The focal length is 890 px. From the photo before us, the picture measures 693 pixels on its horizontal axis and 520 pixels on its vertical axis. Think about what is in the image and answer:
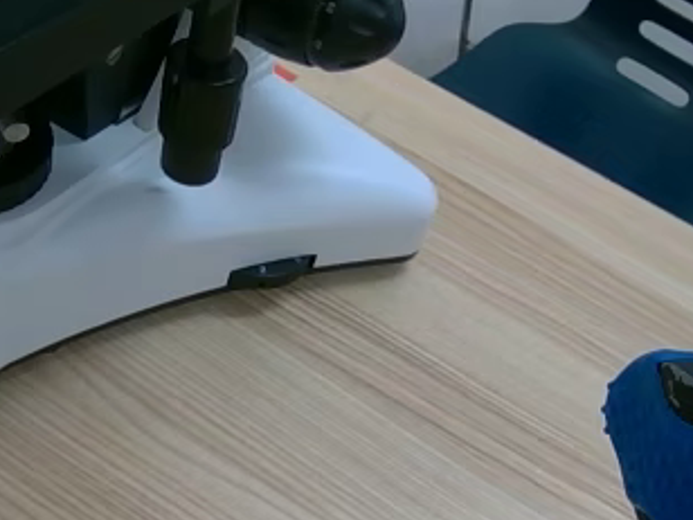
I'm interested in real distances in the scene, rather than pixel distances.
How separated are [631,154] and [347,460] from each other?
91.4 cm

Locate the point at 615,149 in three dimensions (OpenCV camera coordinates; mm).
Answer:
(346, -140, 1159)

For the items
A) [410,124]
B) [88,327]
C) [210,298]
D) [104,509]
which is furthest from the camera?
[410,124]

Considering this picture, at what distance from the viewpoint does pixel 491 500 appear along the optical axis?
1.154 ft

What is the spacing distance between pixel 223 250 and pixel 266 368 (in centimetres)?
5.3

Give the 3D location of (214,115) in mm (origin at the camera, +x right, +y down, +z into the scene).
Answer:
(-43, -47, 295)

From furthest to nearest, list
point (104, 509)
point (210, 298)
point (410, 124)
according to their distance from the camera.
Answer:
point (410, 124) → point (210, 298) → point (104, 509)

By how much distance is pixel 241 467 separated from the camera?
1.092 feet

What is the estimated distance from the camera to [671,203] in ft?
3.650

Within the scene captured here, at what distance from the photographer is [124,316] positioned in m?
0.352

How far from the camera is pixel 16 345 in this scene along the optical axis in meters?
0.314

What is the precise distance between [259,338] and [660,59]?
1013 millimetres

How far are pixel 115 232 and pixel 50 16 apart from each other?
0.437ft

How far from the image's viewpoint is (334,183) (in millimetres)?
388

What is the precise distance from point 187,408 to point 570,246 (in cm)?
23.6

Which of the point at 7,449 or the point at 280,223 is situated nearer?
the point at 7,449

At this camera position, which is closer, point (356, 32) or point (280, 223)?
point (356, 32)

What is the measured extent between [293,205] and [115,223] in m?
0.082

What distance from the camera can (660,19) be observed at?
119.7cm

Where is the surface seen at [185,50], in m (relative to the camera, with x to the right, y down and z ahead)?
(-0.050, -0.065, 0.282)

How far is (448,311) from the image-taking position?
421mm

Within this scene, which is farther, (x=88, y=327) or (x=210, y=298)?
(x=210, y=298)

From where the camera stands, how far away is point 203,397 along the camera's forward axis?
35.2cm
